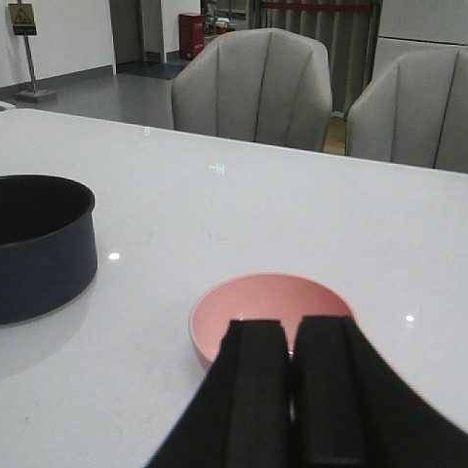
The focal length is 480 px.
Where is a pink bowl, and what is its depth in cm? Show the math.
Pixel: (279, 296)
Opposite edges: (190, 328), (340, 297)
Size in pixels = √((340 - 190)² + (328 - 297)²) = 153 px
Actual size ≈ 13.0 cm
Depth = focal length × actual size / size in pixels = 480 × 13.0 / 153 = 40.8 cm
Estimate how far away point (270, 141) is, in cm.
144.8
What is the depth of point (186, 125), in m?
1.41
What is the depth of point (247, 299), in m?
0.44
